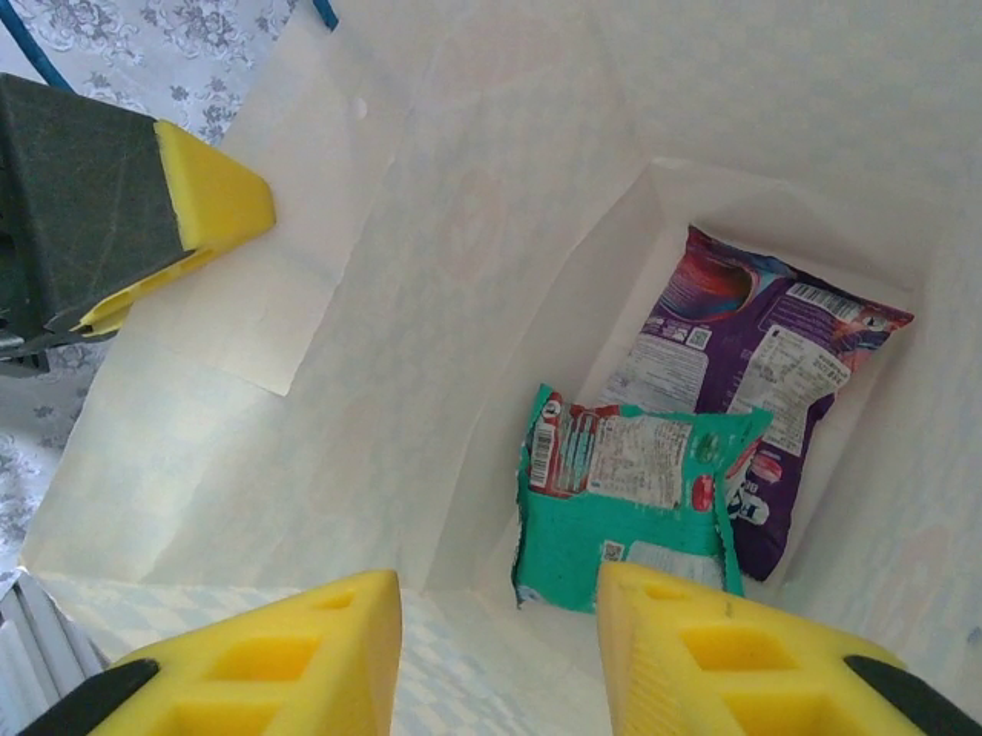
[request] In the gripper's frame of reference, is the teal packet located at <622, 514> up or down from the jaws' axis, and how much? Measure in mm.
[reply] 138 down
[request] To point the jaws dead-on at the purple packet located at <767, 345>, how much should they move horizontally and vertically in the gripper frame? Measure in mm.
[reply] 145 right, then 52 down
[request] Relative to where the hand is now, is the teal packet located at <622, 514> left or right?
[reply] right
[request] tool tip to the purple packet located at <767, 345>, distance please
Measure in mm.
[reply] 270
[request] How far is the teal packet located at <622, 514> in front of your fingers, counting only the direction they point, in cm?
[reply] 19.1
